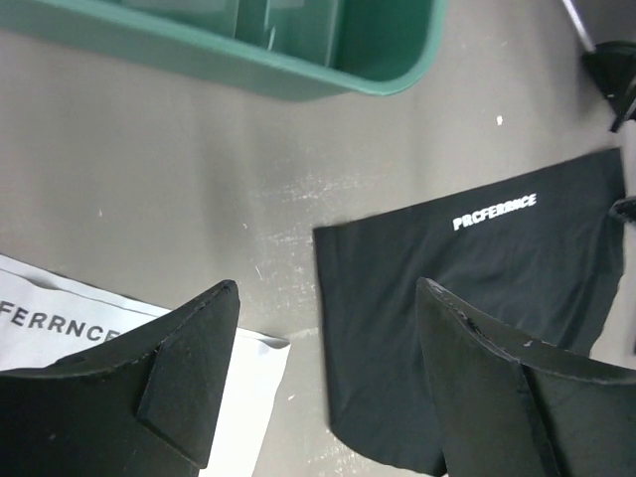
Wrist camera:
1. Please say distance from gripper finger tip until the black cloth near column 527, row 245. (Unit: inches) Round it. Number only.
9
